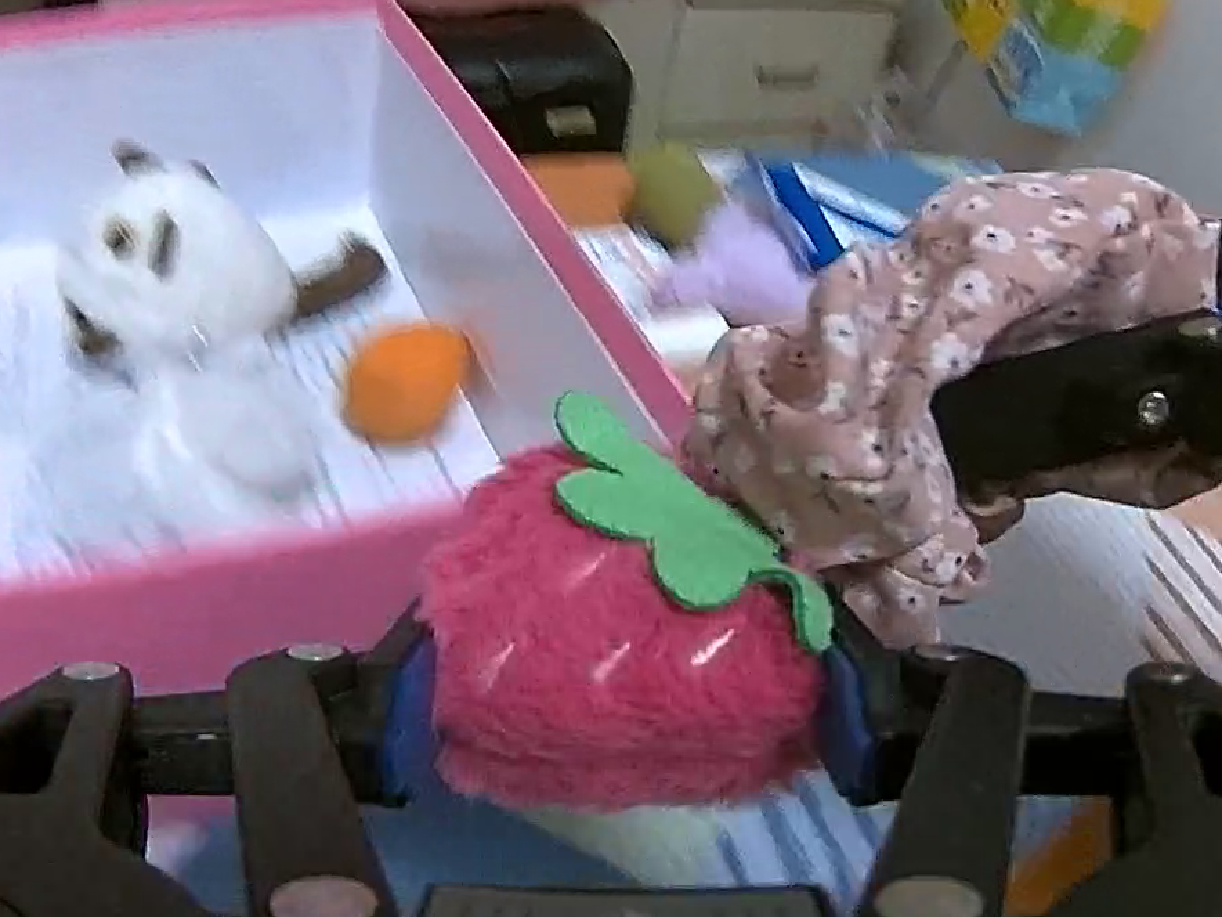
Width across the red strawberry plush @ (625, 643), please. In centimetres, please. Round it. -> Around 5 centimetres.
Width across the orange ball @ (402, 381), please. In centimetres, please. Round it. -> Around 4 centimetres.
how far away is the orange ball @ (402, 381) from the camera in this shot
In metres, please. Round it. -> Around 0.34 metres.
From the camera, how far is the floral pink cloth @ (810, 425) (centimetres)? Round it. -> Around 13 centimetres.
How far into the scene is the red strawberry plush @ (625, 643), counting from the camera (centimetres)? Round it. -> Around 12 centimetres.
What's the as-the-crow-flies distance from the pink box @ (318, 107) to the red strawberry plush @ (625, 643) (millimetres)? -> Around 357 millimetres.
